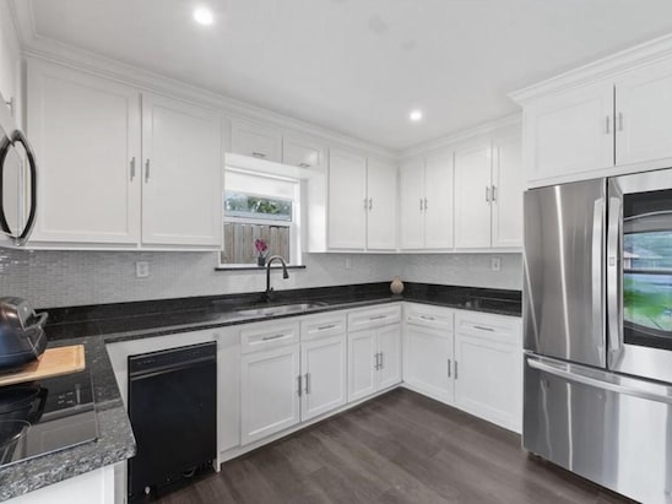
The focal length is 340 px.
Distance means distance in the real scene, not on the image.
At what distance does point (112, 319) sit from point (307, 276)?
1.65 metres

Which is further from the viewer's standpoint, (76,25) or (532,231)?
(532,231)

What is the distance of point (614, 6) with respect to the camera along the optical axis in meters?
1.52

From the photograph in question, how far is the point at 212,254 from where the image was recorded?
2807mm

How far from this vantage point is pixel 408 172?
366 centimetres

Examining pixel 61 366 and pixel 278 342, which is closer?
pixel 61 366

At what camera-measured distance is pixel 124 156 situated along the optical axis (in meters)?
2.13

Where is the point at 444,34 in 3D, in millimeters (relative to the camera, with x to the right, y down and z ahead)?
(565, -1122, 1744)

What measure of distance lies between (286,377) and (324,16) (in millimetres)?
2245

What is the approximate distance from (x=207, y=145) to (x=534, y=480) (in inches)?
120

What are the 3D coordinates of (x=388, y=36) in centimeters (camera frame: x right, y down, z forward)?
(28, -112, 177)

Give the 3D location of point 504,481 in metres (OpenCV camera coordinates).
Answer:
(1.02, 1.39, 2.02)

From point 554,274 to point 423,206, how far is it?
1.61 meters

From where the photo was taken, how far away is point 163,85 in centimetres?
226

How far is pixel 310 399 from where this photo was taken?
2.67 m

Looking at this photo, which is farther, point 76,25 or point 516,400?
point 516,400

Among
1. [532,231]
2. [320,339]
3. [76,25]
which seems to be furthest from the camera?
[320,339]

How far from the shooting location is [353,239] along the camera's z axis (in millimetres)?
3390

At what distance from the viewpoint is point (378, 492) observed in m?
1.96

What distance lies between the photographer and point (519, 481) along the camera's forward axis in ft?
6.63

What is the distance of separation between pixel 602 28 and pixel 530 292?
1.49 m

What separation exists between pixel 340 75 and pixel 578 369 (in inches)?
91.1

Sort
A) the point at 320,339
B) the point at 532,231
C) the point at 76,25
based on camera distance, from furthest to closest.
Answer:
1. the point at 320,339
2. the point at 532,231
3. the point at 76,25
